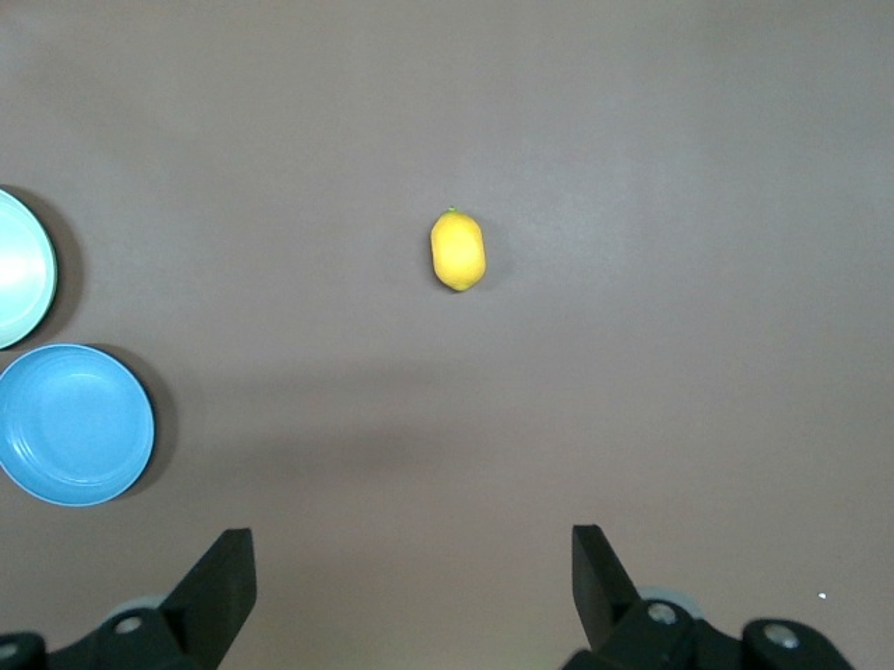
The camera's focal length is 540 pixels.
I'm curious how wide the lemon at (457, 243) is. Answer in centimetres. Round it.
about 6cm
What would a ruler say the lemon at (457, 243) is, lengthwise, in centimetres? Round it.
about 9cm
How long would a straight line from the lemon at (457, 243) to the blue plate at (76, 412) be, in centimetres? Round it.
about 52cm
